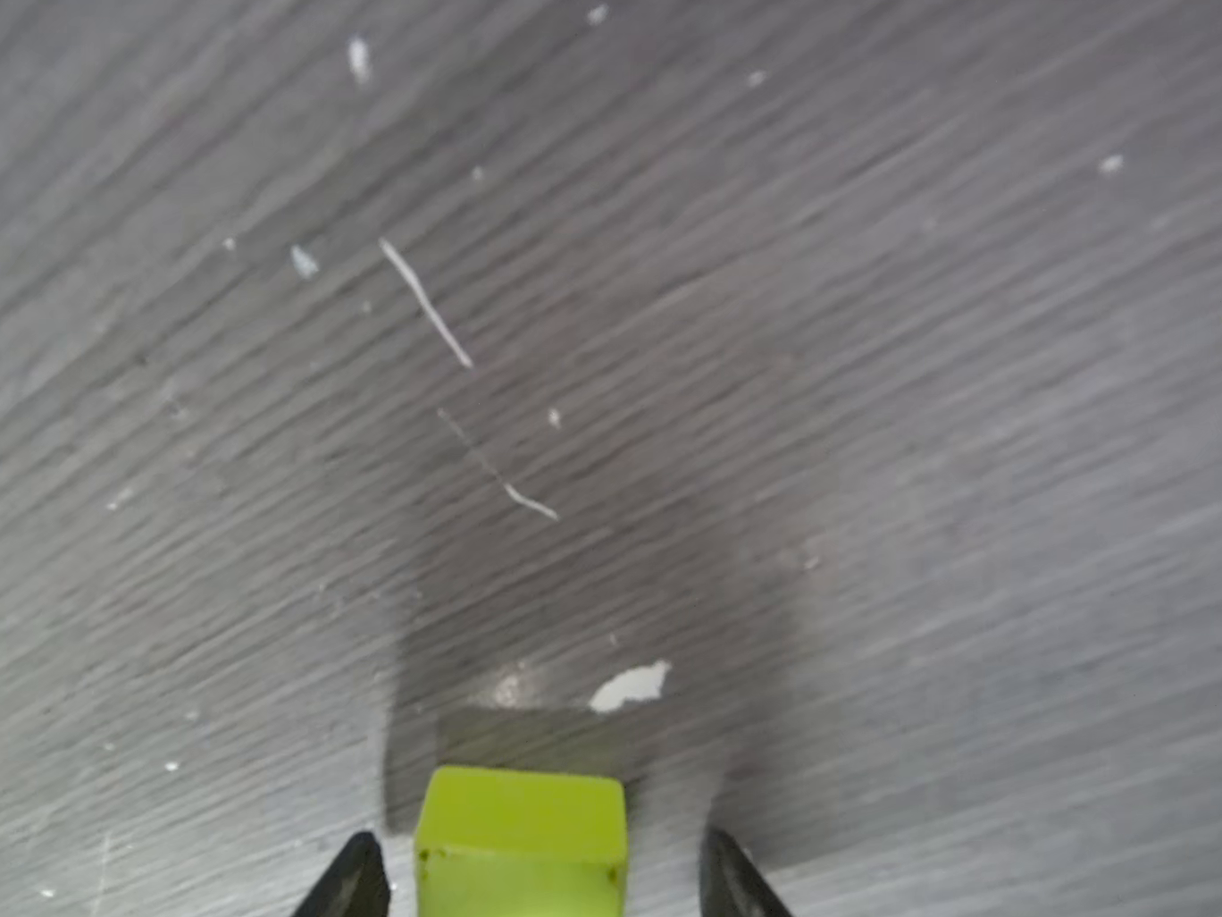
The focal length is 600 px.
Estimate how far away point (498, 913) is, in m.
0.08
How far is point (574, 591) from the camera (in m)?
0.08
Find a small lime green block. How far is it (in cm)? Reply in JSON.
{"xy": [519, 837], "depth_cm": 8.3}
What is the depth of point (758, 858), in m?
0.10
